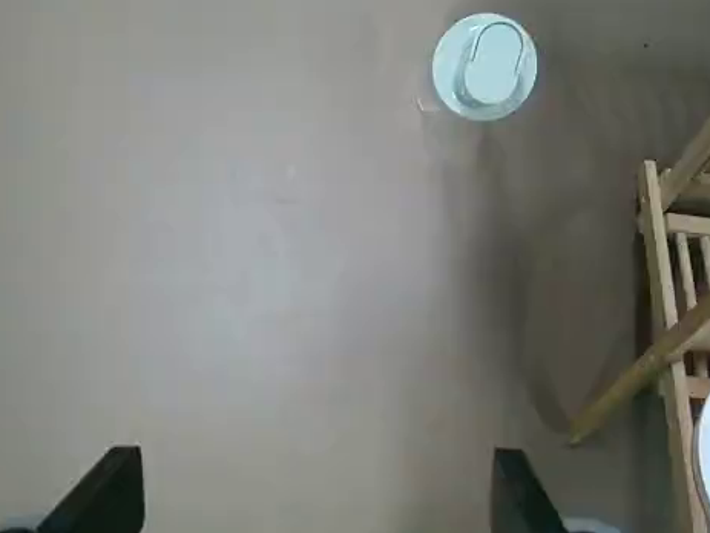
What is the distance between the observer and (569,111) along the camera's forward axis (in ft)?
1.850

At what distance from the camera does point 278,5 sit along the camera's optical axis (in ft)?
1.814

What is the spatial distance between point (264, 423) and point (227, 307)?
0.137 metres

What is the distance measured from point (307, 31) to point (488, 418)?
437 millimetres

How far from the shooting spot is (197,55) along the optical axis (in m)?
0.567

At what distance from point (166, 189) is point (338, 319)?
0.219m

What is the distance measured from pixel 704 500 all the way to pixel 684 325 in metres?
0.124

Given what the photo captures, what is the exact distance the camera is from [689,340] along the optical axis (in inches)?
17.13

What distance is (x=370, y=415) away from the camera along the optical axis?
646 mm

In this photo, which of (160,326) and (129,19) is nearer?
(129,19)

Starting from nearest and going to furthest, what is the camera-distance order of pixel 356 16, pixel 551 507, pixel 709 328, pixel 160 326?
pixel 551 507 < pixel 709 328 < pixel 356 16 < pixel 160 326

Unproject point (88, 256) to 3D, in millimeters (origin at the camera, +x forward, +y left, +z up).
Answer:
(617, 279, 10)

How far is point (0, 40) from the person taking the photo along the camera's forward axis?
0.571 m

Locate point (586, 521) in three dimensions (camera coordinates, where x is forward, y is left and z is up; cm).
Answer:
(66.3, -25.9, -28.6)

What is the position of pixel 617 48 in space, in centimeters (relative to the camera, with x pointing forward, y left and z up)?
(54.9, -24.3, 20.3)

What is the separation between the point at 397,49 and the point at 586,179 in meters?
0.221

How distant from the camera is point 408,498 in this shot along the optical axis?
0.666 meters

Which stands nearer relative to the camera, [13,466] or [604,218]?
[604,218]

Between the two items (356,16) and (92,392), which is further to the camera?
(92,392)

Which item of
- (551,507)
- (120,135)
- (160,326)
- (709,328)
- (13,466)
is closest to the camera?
(551,507)

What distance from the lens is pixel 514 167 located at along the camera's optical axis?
57.8 centimetres

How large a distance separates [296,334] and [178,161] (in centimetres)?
21.3

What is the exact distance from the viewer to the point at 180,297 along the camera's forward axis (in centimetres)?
62.4
